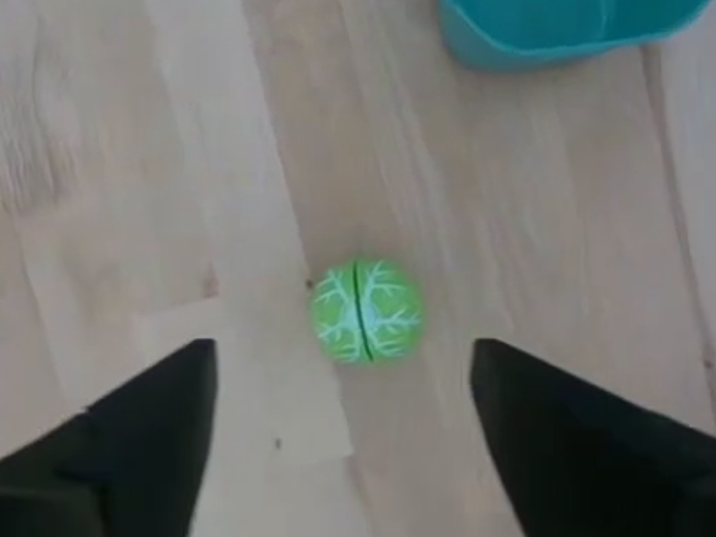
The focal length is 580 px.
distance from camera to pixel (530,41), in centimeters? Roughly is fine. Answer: 29 centimeters
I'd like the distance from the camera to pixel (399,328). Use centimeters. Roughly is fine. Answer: 25 centimeters
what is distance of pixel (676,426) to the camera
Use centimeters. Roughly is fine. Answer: 8 centimeters
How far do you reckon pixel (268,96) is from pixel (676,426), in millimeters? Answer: 242 millimeters
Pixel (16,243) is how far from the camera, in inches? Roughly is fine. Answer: 11 inches
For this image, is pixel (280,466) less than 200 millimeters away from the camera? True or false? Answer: False
